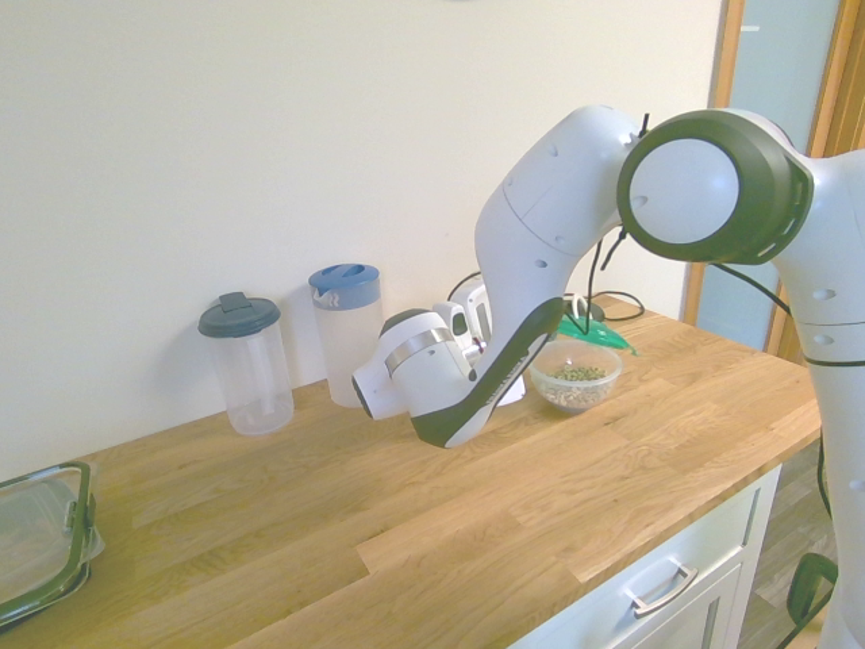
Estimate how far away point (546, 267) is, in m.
0.50
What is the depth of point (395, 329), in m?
0.67
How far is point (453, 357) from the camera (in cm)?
66.0
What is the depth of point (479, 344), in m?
0.80
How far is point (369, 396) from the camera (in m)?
0.72
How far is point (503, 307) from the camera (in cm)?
53.3
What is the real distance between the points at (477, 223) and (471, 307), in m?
0.26
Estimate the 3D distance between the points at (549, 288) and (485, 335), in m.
0.30
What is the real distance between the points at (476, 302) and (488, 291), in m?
0.25
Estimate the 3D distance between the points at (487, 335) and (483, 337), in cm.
0.7
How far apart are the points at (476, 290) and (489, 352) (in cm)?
23.2
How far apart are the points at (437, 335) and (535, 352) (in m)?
0.14
